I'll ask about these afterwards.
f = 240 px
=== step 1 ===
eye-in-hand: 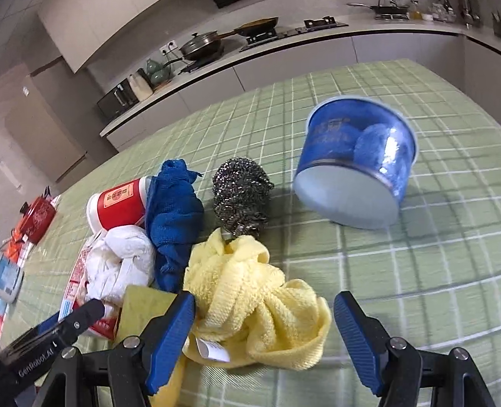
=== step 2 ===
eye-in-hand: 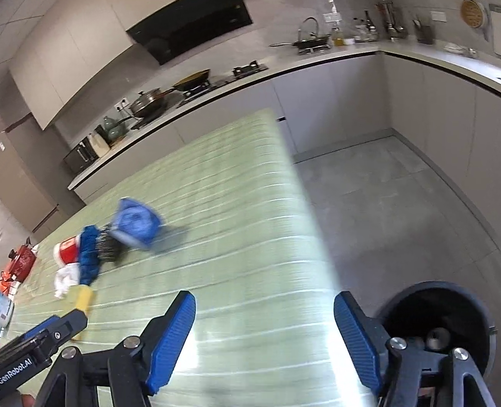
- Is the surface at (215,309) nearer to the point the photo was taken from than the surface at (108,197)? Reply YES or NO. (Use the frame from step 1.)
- YES
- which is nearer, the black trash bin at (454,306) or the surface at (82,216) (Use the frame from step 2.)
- the black trash bin at (454,306)
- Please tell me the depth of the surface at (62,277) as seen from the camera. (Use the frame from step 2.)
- 13.1 inches
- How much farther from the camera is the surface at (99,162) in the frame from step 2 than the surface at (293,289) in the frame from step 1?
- 65.4 inches
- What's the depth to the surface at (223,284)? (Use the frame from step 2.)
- 9.0 inches
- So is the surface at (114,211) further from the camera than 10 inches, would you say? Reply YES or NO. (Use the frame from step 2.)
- YES
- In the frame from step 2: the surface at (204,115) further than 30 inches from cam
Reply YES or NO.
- YES
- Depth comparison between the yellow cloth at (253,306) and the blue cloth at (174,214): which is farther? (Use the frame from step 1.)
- the blue cloth
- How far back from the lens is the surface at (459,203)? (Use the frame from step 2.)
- 39.3 inches
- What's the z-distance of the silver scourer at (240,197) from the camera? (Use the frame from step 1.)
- 6.7 inches
